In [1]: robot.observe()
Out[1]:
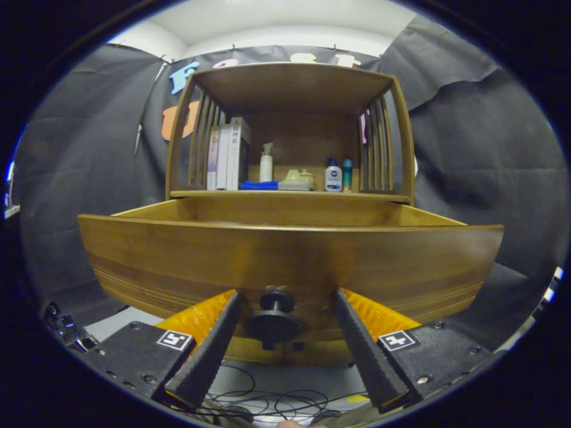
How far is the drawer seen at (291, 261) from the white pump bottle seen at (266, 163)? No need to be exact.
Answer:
0.60 m
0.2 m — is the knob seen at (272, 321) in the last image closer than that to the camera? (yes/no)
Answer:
yes
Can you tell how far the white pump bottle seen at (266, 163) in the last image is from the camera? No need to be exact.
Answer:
0.68 m
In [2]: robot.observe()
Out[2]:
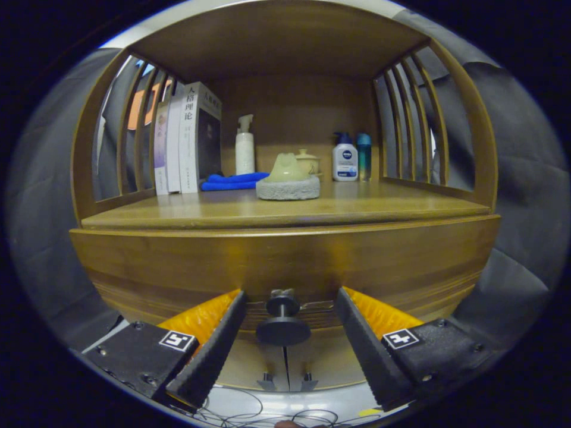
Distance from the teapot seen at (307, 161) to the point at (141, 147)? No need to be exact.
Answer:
0.37 m
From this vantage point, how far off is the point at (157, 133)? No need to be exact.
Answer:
0.30 m
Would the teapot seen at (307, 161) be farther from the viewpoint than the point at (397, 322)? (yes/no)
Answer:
yes
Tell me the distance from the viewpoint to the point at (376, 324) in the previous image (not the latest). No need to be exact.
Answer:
0.08 m
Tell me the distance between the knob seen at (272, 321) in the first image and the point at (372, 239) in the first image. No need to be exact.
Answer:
0.10 m
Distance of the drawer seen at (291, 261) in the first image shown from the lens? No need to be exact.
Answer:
0.14 m
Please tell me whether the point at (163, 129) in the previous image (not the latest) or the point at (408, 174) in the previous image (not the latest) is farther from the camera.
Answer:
the point at (163, 129) in the previous image (not the latest)
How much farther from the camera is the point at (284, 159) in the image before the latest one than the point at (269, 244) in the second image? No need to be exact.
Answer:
0.59 m
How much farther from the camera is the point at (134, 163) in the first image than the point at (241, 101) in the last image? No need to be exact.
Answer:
0.49 m
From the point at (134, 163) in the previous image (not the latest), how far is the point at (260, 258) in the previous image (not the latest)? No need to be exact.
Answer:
1.32 m
